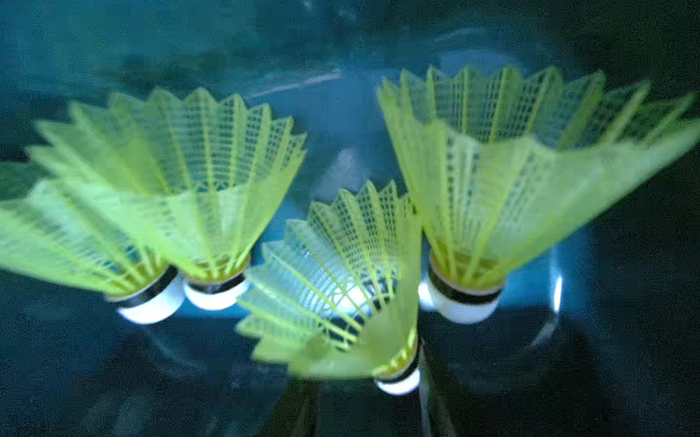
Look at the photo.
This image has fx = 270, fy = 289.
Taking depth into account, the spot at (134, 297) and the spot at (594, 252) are 7.1 inches apart.
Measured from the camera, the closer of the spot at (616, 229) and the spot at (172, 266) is the spot at (616, 229).
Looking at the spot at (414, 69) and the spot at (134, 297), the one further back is the spot at (134, 297).
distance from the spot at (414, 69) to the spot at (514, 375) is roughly 4.9 inches
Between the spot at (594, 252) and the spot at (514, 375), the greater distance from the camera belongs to the spot at (514, 375).
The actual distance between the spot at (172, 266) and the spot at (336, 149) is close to 3.6 inches.
